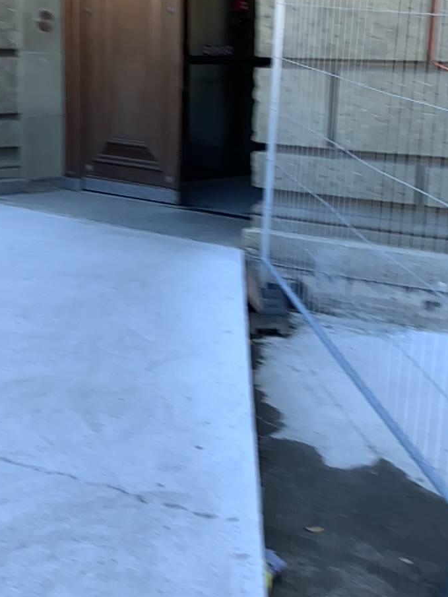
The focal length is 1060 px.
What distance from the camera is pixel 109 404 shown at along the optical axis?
416 centimetres

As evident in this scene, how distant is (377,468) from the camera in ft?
13.3

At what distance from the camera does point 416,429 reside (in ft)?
14.5

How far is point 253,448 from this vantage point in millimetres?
4152

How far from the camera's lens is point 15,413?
4.03 meters

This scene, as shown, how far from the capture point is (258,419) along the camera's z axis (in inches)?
180

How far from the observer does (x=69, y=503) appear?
336 cm
